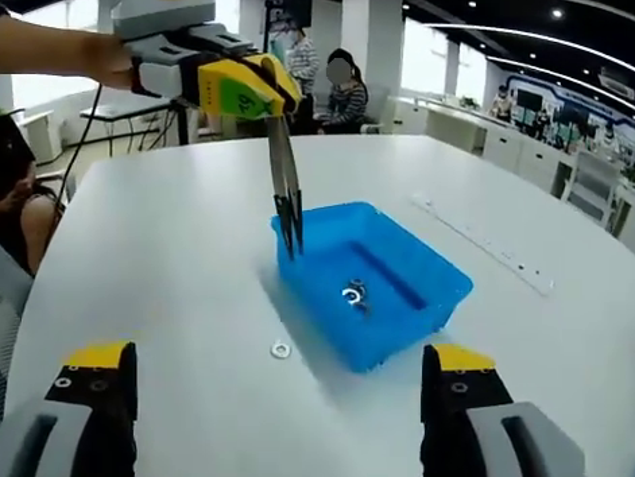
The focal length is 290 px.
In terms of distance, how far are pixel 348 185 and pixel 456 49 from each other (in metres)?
6.23

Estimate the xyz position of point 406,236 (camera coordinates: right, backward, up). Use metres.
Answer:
(0.090, -0.279, 0.001)

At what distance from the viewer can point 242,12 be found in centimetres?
317.8

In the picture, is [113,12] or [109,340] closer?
[113,12]

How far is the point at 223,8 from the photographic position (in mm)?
3017

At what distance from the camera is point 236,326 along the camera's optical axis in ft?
0.73

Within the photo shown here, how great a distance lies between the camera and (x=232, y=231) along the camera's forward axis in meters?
0.34

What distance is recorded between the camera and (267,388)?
17.8 centimetres

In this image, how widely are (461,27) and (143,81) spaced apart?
19.680 feet

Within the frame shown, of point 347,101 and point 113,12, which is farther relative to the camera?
point 347,101

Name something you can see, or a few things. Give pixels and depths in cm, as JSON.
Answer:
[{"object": "tweezers", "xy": [287, 179], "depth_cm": 15.2}]

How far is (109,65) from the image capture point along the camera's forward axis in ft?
0.52

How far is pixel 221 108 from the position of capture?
13.0 centimetres

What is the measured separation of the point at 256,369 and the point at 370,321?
10.5cm

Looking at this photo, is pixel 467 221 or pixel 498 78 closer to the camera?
pixel 467 221

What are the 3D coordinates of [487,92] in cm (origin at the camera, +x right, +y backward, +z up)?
(404.2, -506.7, 321.3)

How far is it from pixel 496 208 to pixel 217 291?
1.768 feet

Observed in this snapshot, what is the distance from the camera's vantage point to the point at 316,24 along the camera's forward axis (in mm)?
3659
